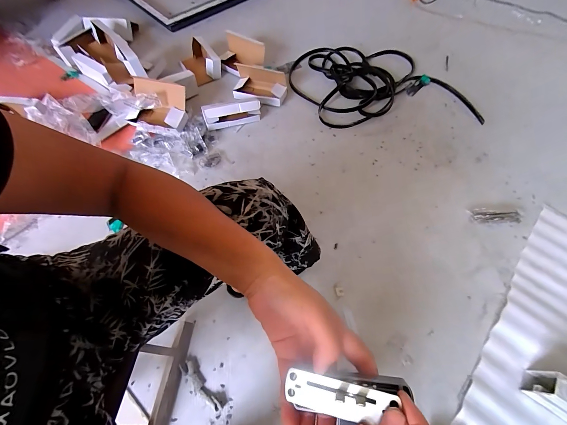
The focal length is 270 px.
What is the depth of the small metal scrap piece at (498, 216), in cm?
89.8
